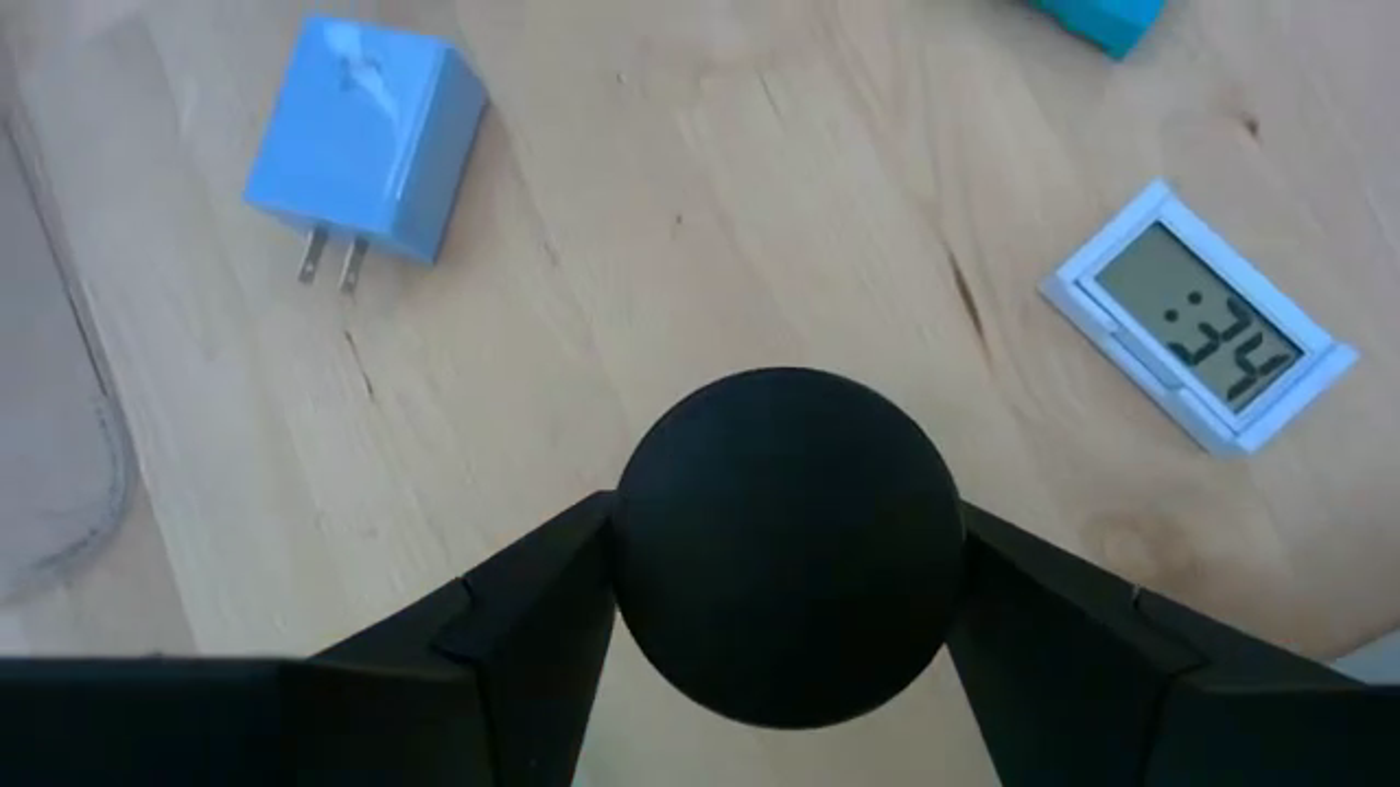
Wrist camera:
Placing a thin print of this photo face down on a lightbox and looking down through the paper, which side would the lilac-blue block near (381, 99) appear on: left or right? right
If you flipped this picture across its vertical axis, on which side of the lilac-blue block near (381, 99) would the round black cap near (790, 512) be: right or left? left
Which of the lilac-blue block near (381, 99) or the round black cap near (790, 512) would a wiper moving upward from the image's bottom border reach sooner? the round black cap
